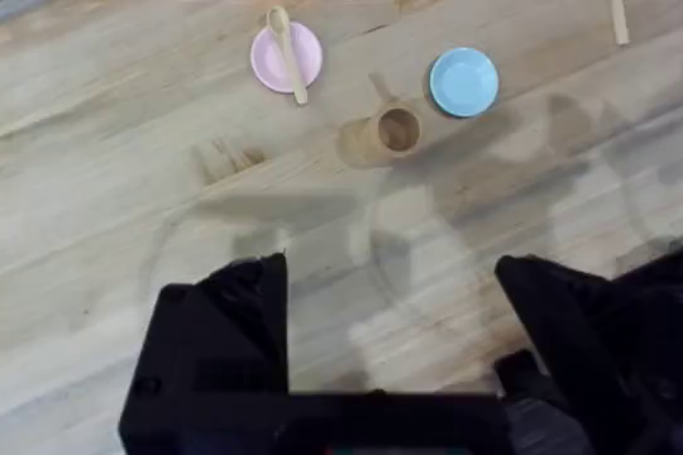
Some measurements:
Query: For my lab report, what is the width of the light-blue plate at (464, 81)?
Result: 8.0 centimetres
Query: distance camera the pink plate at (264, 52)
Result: 51.3 centimetres
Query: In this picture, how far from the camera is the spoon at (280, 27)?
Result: 50.7 centimetres
